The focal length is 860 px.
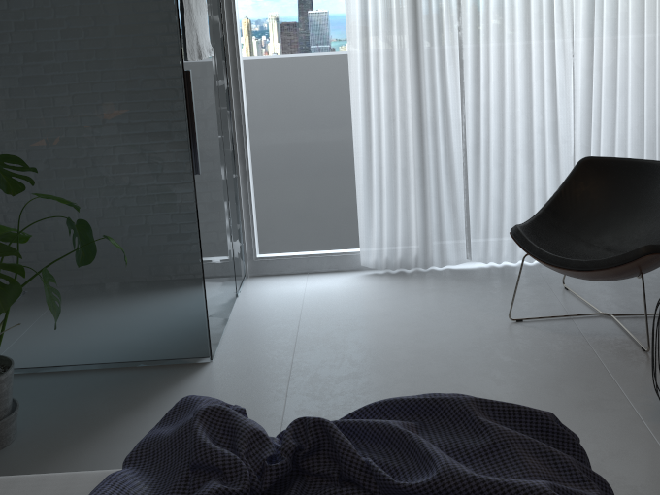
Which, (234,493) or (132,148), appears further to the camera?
(132,148)

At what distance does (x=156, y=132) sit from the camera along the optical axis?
358 cm

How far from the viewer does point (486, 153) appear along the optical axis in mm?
4685

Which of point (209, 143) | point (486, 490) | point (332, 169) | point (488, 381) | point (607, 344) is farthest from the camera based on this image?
point (332, 169)

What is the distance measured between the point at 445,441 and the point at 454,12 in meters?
3.19

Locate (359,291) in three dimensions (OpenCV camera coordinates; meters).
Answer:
(0.16, 0.23, 4.61)

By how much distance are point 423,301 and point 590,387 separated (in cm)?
122

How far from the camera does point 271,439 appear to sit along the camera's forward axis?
76.6 inches

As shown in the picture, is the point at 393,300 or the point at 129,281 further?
the point at 393,300

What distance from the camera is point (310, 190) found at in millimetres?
4910

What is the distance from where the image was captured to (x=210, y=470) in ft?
5.84

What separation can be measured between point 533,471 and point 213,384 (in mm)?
2103

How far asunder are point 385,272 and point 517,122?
3.68ft

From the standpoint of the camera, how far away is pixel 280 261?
497 cm

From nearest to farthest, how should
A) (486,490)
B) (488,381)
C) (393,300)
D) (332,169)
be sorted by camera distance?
(486,490) → (488,381) → (393,300) → (332,169)

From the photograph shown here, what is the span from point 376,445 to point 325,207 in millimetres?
3154

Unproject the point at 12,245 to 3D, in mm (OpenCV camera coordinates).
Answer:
(-1348, -15, 3729)

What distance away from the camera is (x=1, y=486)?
2103 millimetres

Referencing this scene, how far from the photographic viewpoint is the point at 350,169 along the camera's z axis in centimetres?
487

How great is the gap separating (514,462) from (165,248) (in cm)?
230

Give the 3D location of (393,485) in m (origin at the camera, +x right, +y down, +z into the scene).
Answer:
(0.12, 0.45, 1.66)

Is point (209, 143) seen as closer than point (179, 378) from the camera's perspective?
No

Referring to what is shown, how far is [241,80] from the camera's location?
470 centimetres
